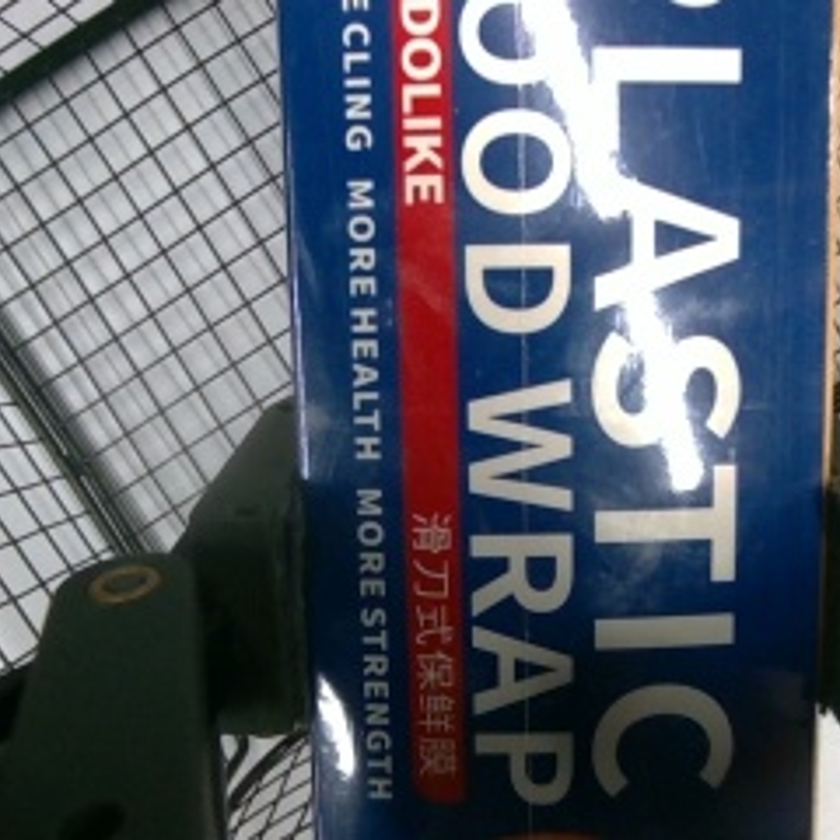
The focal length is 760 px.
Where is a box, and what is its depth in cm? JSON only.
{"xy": [558, 155], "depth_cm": 7.3}
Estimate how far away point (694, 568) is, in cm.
7.9
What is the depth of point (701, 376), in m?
0.076
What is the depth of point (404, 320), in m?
0.075
